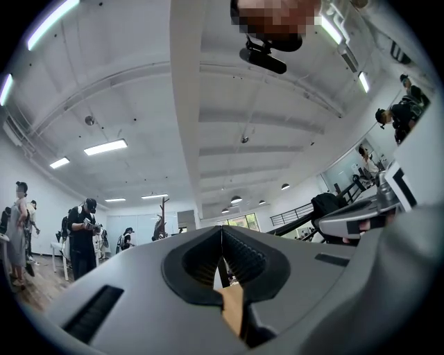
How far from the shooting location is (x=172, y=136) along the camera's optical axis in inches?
110.60

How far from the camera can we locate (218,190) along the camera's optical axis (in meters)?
6.14

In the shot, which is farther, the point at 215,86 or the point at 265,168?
the point at 265,168

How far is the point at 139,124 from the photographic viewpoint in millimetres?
2119

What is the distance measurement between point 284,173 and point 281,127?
427.9 centimetres

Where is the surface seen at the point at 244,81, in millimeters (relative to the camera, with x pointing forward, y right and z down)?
(1803, 486, -2074)

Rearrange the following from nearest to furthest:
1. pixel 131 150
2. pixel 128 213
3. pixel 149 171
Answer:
pixel 131 150, pixel 149 171, pixel 128 213

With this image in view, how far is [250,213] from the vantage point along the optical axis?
25.451ft

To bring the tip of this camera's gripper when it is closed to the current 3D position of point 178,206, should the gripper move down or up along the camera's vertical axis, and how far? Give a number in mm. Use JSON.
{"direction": "down", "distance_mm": 1624}

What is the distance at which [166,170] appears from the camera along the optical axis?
4.05 m

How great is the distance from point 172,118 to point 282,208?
26.447ft

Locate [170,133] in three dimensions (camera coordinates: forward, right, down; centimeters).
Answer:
(270.1, -148.2, -120.3)

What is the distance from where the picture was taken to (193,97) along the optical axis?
0.78 metres

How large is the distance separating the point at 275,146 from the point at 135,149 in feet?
17.43

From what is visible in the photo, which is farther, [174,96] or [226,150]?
[226,150]

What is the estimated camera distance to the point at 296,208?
5769mm

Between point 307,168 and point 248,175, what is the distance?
3.56 meters

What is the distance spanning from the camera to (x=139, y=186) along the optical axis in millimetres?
4529

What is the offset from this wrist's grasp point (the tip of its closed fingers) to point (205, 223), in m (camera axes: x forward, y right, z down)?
(7.112, -1.269, 3.418)

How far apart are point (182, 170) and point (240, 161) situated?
255.1cm

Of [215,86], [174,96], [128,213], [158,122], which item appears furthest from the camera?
[128,213]

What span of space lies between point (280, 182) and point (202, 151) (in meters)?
5.92

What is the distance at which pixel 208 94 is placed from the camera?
196.1cm

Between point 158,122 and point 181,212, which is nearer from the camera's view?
point 158,122

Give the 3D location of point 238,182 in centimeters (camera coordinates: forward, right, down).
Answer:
(620.8, 95.7, 34.7)

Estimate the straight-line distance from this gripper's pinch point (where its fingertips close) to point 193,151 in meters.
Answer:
1.39

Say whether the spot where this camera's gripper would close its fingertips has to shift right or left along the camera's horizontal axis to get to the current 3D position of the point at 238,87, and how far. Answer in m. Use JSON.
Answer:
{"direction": "right", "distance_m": 0.351}
